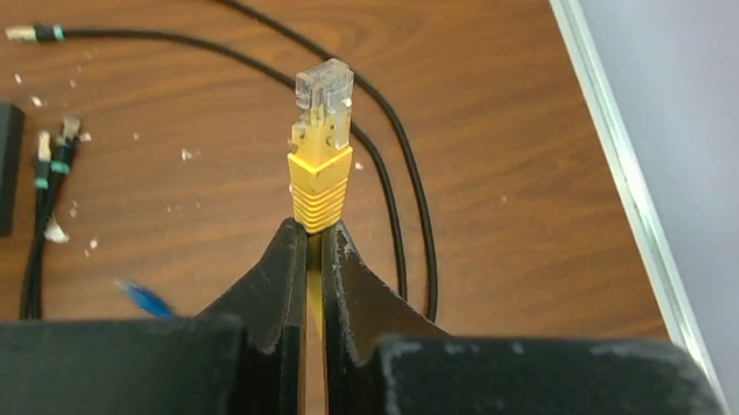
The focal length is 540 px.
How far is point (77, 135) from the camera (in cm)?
42.2
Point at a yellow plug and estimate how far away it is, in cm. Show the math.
Location: (322, 152)
Opposite edges: (291, 142), (352, 149)
Span in the image = √((352 - 291)² + (149 - 142)²) = 61 px
Physical span ≈ 1.4 cm
Distance = focal length × physical span / span in the image = 540 × 1.4 / 61 = 12.4 cm
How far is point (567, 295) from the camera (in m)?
0.43
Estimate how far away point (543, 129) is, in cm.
46.6
